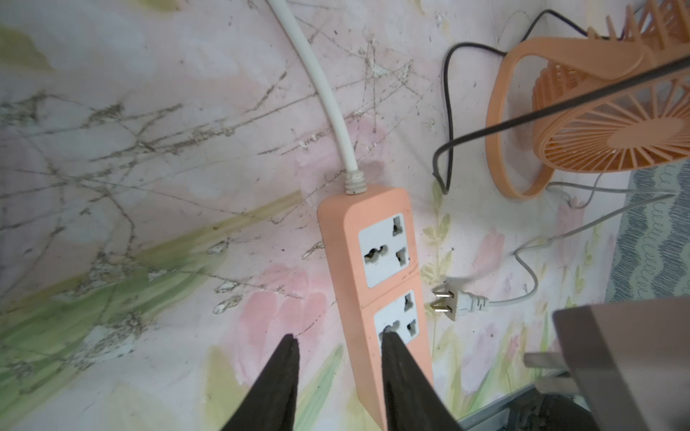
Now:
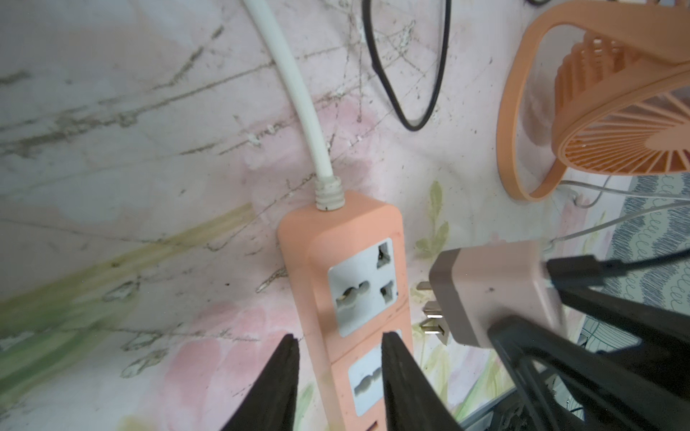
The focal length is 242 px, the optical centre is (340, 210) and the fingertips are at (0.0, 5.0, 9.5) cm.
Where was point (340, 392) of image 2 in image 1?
[368, 334]
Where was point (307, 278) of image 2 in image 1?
[340, 245]
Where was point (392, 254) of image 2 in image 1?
[403, 226]
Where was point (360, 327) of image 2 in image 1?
[382, 281]
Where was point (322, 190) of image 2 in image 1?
[350, 179]
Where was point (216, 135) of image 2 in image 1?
[280, 141]
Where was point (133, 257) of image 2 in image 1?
[226, 224]
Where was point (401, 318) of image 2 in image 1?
[414, 281]
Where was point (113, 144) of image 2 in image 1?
[220, 147]
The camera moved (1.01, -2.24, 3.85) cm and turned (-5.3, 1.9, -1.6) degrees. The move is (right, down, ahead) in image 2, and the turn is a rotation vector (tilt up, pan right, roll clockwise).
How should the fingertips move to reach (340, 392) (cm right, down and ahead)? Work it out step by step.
Same point in image 1: (368, 334)
Lens distortion: small
With the camera's turn undone = (368, 334) rotated by (5.3, -1.9, 1.6) degrees = (356, 307)
Shift in y = 307 - 392 = -85 px
Pixels from centre = 307 - 210 = 97 px
Depth = (focal length * move down - pixels from centre * move ahead) / shift = (242 * (-2.24) - 97 * 3.85) / (-85) = (-542.08 - 373.45) / (-85) = -915.53 / (-85) = 10.8 cm
Right of the camera: about 0.0 cm
Down from the camera: about 7.6 cm
From the fingertips = (right, down, depth) - fingertips = (0.0, 7.6, 10.8) - (0.0, 5.0, 9.5) = (0.0, 2.6, 1.3) cm
Between the fingers? no
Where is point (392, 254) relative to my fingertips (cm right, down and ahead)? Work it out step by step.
Same point in image 1: (403, 226)
Lens distortion: small
With the camera's turn undone = (403, 226) rotated by (5.3, -1.9, 1.6) degrees = (394, 205)
Shift in y = 205 - 254 = -49 px
Pixels from centre = 205 - 210 = -5 px
Depth = (focal length * move down - pixels from centre * move ahead) / shift = (242 * (-2.24) - (-5) * 3.85) / (-49) = (-542.08 - (-19.25)) / (-49) = -522.83 / (-49) = 10.7 cm
Right of the camera = (x - centre x) * depth / focal length = (392 - 340) * 10.7 / 242 = 2.3 cm
Down from the camera = (y - centre y) * depth / focal length = (254 - 210) * 10.7 / 242 = 1.9 cm
From the fingertips = (right, down, depth) - fingertips = (2.3, 1.9, 10.7) - (0.0, 5.0, 9.5) = (2.3, -3.1, 1.2) cm
Between the fingers? no
